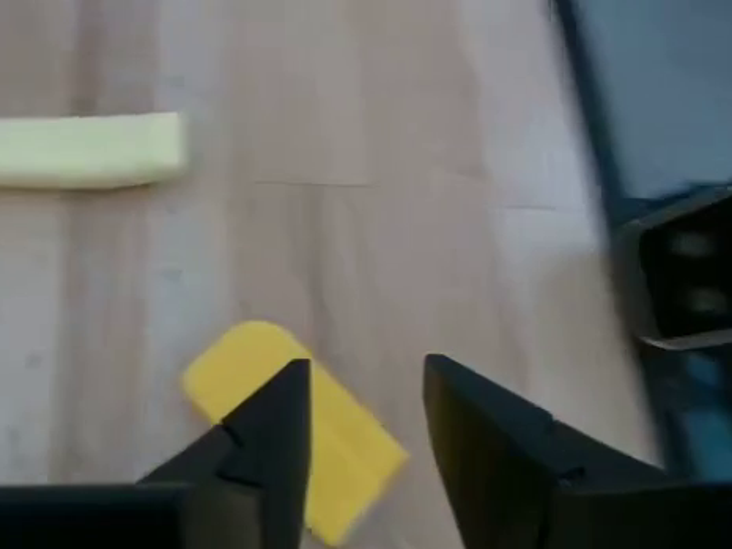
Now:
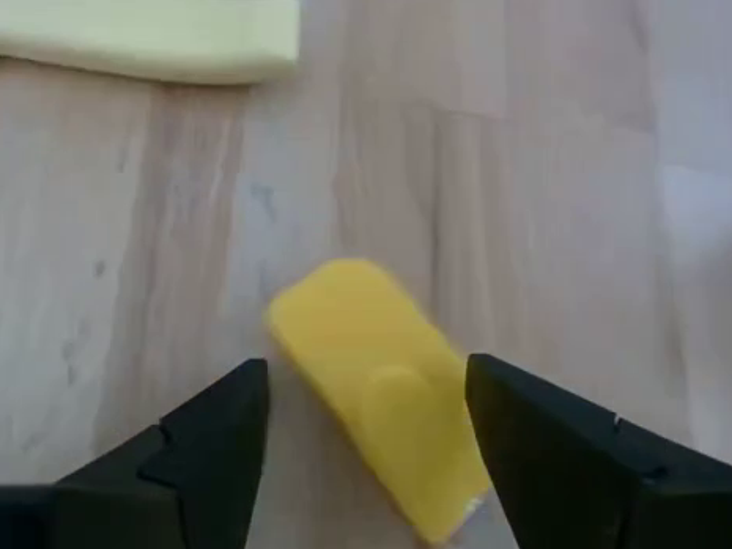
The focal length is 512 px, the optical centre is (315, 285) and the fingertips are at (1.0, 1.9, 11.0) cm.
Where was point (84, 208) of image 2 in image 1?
[13, 309]
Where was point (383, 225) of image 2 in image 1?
[273, 289]
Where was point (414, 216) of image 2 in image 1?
[297, 277]
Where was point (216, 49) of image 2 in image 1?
[115, 162]
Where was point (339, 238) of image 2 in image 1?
[237, 305]
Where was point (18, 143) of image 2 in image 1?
out of view
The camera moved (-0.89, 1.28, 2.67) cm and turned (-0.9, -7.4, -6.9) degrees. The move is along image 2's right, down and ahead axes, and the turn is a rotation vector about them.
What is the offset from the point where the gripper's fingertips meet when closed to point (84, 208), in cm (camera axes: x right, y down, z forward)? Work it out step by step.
Match in image 1: (13, 309)
Lens distortion: small
Without the rotation = (13, 309) rotated by (0.9, 7.4, 6.9) degrees = (96, 269)
Shift in y = 269 − 208 = 61 px
Pixels from centre = 269 − 285 = -16 px
Depth = (focal length × move down − pixels from centre × move ahead) / shift = (512 × 1.28 − (-16) × 2.67) / 61 = (655.36 − (-42.72)) / 61 = 698.08 / 61 = 11.4 cm
Right of the camera = (x − centre x) × depth / focal length = (84 − 315) × 11.4 / 512 = -5.1 cm
Down from the camera = (y − centre y) × depth / focal length = (208 − 285) × 11.4 / 512 = -1.7 cm
Offset = (right, down, depth) − fingertips = (-5.1, -1.7, 11.4) − (1.0, 1.9, 11.0) = (-6.1, -3.6, 0.4) cm
If I closed now, would that point be between the fingertips? no
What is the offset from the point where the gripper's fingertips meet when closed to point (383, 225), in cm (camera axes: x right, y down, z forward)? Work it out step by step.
Match in image 1: (273, 289)
Lens distortion: small
Without the rotation = (273, 289) rotated by (0.9, 7.4, 6.9) degrees = (339, 280)
Shift in y = 280 − 225 = 55 px
Pixels from centre = 280 − 285 = -5 px
Depth = (focal length × move down − pixels from centre × move ahead) / shift = (512 × 1.28 − (-5) × 2.67) / 55 = (655.36 − (-13.35)) / 55 = 668.71 / 55 = 12.2 cm
Right of the camera = (x − centre x) × depth / focal length = (383 − 315) × 12.2 / 512 = 1.6 cm
Down from the camera = (y − centre y) × depth / focal length = (225 − 285) × 12.2 / 512 = -1.4 cm
Offset = (right, down, depth) − fingertips = (1.6, -1.4, 12.2) − (1.0, 1.9, 11.0) = (0.6, -3.3, 1.2) cm
If I closed now, would that point be between the fingertips? no
